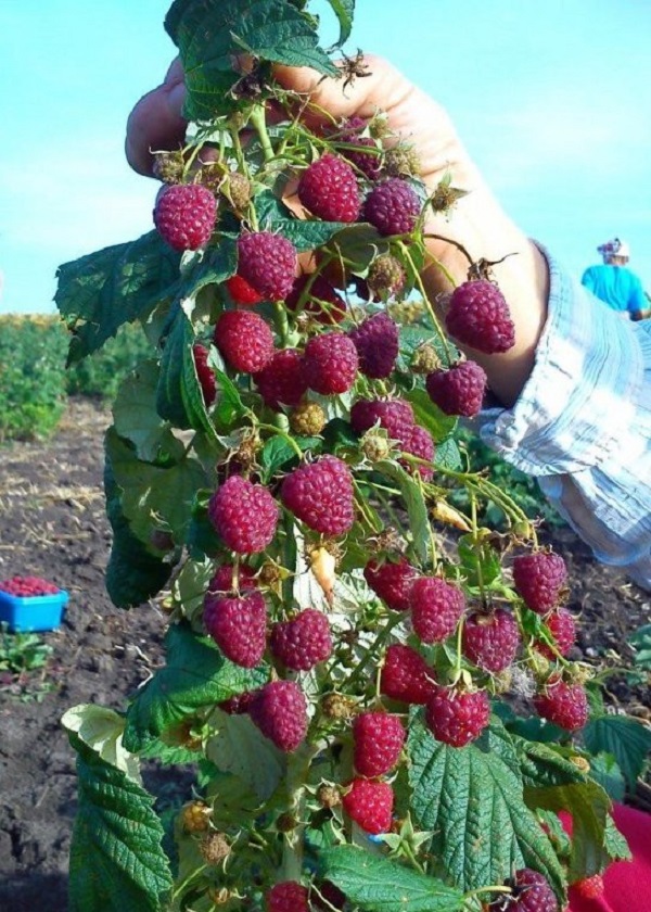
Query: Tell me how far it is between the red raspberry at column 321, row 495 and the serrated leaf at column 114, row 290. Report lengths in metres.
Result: My estimate is 0.130 m.
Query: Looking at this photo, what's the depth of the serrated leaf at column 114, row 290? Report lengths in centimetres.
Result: That's 62.9 cm.
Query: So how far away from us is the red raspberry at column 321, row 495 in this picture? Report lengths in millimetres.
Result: 552 mm, roughly.
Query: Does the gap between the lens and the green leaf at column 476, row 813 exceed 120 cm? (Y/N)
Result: N
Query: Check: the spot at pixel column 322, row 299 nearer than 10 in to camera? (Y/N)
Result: N
